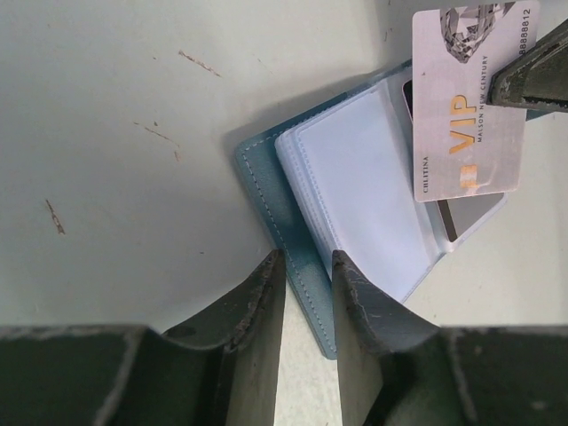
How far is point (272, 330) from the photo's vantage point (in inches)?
4.04

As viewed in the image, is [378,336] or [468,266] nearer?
[378,336]

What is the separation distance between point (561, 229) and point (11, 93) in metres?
0.348

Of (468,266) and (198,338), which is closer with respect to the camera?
(198,338)

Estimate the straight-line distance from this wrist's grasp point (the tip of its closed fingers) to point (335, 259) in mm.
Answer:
20

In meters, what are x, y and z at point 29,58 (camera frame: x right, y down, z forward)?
(-0.070, -0.043, 0.110)

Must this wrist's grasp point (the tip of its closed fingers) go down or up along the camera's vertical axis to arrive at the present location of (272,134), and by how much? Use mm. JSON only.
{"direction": "up", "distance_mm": 48}

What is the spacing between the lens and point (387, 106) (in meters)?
0.168

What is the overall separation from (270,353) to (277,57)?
0.359 ft

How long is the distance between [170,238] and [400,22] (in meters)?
0.148

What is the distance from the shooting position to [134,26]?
0.123m

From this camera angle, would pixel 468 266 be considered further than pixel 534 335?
Yes

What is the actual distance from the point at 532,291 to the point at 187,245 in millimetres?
260

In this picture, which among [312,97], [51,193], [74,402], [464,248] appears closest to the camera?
[74,402]

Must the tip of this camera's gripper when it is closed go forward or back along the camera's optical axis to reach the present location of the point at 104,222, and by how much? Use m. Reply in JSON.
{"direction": "back", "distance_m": 0.028}

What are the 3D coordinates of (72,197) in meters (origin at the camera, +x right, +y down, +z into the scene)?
(-0.062, -0.005, 0.117)

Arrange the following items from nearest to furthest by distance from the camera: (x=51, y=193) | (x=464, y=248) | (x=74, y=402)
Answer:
(x=74, y=402)
(x=51, y=193)
(x=464, y=248)

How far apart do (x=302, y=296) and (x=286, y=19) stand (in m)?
0.110

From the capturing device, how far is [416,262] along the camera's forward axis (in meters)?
0.183

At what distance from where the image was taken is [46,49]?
0.111m

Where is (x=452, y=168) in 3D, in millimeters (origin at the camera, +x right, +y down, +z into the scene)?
(82, -22, 179)

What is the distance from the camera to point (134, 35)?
123mm

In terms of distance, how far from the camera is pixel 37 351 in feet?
0.111

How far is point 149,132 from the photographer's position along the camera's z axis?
12.6cm

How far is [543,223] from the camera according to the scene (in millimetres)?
271

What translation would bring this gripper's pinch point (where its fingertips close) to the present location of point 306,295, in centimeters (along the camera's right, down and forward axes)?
(0.0, 1.6, 0.7)
